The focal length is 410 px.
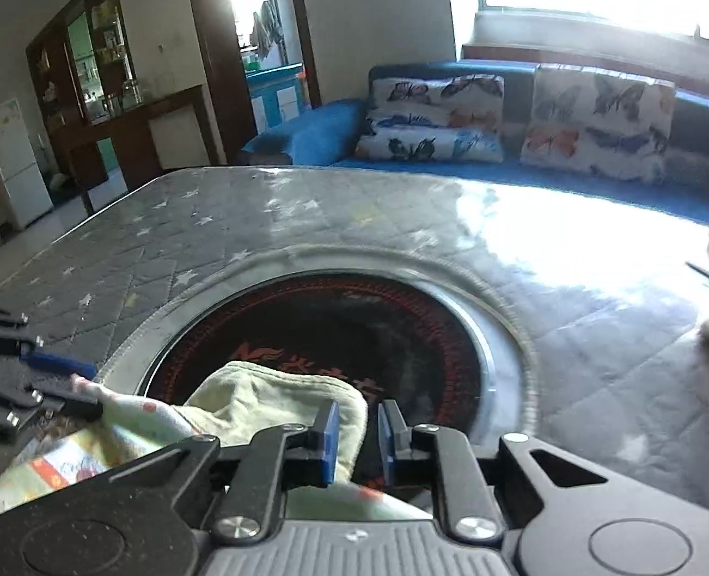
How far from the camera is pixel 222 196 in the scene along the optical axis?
21.84 inches

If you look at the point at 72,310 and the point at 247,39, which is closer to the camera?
the point at 72,310

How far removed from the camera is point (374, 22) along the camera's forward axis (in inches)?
66.45

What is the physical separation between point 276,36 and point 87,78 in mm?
2199

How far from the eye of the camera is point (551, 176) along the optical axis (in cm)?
130.6

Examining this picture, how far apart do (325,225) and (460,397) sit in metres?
0.253

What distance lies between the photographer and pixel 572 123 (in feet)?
4.391

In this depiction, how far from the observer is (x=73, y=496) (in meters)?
0.052

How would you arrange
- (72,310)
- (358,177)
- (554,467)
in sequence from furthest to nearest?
(358,177) > (72,310) > (554,467)

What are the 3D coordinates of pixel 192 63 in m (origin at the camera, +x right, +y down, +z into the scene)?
(-1.098, -1.547, 2.299)

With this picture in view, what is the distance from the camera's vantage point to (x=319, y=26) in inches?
71.41

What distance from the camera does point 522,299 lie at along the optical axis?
281mm

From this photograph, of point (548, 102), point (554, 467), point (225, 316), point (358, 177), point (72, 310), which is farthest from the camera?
point (548, 102)

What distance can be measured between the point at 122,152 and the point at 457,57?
239.8 centimetres

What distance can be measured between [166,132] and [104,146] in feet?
5.073

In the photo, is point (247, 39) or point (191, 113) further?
point (247, 39)

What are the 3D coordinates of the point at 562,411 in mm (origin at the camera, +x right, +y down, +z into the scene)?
(116, 68, 197)

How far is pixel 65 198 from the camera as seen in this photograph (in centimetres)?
361.5

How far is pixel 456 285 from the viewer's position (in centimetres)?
30.7

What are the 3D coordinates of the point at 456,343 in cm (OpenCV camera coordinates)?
(6.7, 3.6, 25.7)

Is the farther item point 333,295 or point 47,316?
point 47,316

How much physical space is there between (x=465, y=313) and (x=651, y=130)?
154.7 centimetres

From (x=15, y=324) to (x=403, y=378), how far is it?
27.4 centimetres
